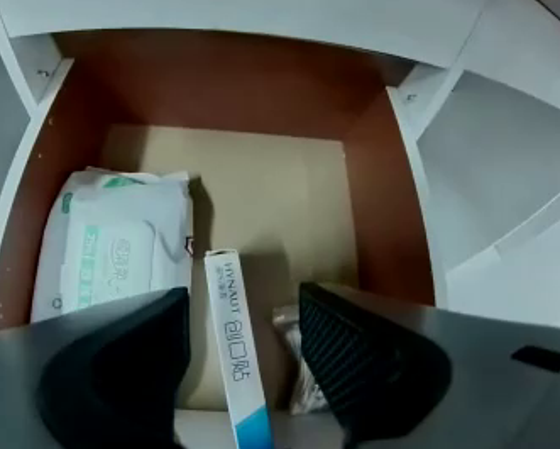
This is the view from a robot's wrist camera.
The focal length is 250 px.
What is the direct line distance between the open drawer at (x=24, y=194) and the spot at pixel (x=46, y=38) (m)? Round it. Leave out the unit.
0.12
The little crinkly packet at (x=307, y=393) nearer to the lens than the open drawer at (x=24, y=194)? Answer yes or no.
no
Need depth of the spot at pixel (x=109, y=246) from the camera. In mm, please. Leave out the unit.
158
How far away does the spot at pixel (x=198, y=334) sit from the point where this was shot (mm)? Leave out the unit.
212
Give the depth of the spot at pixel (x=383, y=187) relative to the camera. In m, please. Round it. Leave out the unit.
0.22
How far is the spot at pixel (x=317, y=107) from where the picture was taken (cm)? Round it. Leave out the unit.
23
